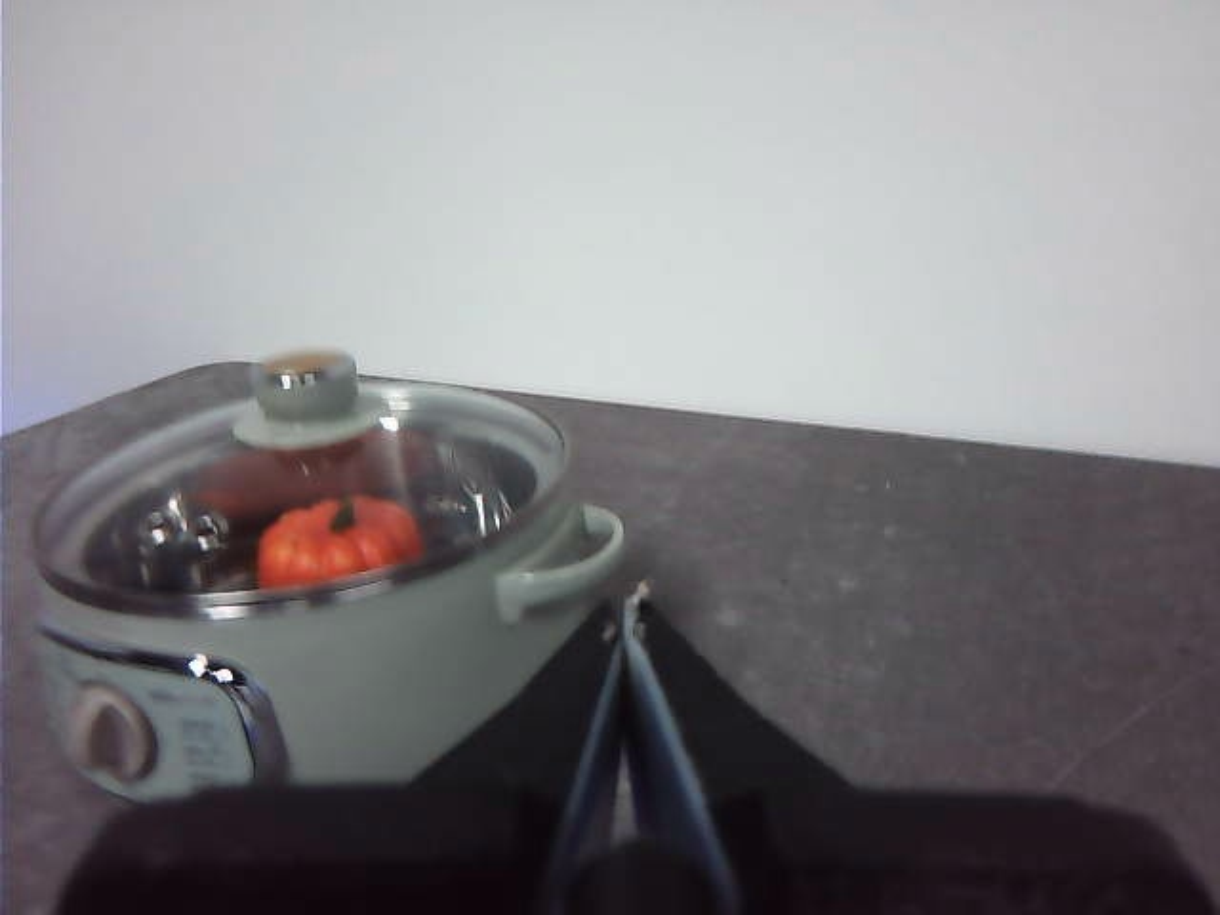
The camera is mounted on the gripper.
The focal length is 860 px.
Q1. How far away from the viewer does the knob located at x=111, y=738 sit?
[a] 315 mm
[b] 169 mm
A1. a

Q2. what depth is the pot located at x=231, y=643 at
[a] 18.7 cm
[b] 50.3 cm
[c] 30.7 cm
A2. c

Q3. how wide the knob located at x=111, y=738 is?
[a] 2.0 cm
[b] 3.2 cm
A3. b

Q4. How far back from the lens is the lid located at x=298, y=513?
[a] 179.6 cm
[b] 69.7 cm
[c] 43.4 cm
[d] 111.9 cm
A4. c

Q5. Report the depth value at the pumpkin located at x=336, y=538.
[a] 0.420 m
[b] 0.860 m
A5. a

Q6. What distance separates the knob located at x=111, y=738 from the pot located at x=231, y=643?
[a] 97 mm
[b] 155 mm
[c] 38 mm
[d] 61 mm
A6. d

